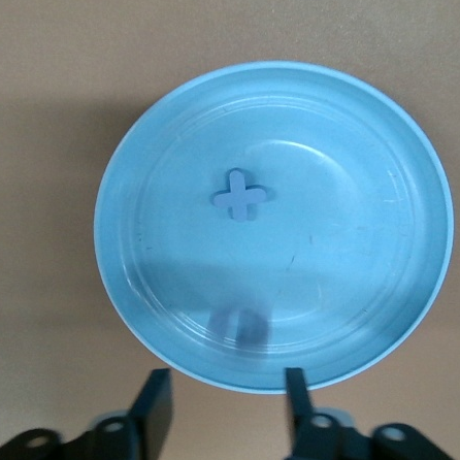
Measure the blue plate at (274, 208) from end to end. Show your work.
Physical size ≈ 19.2 cm
Endpoints: (95, 227), (452, 227)
Size in pixels = 452 − 95 = 357 px
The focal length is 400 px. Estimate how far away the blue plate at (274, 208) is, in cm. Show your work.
Depth = focal length × physical size / size in pixels = 400 × 19.2 / 357 = 21.5 cm
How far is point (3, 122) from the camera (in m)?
0.22
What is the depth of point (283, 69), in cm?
18.7
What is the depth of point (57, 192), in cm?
23.4
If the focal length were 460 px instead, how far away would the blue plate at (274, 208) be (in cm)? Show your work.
Depth = focal length × physical size / size in pixels = 460 × 19.2 / 357 = 24.7 cm
